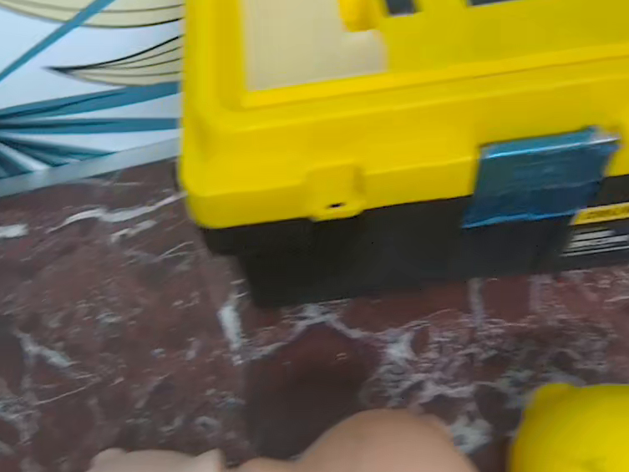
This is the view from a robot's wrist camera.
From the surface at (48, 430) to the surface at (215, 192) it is 8.6 inches.
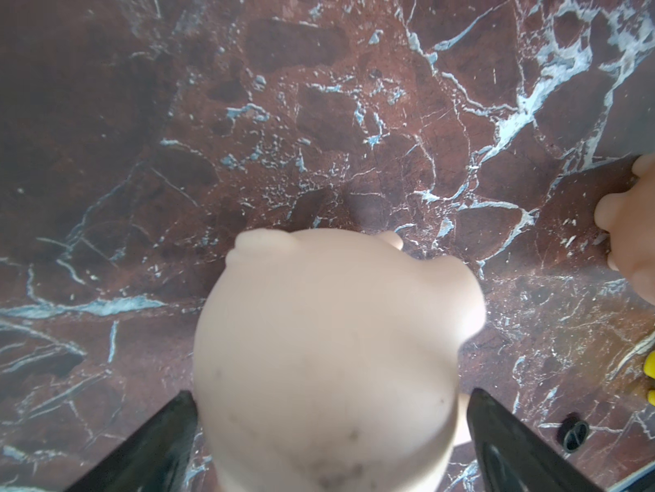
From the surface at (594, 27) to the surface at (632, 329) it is 10.6 inches.
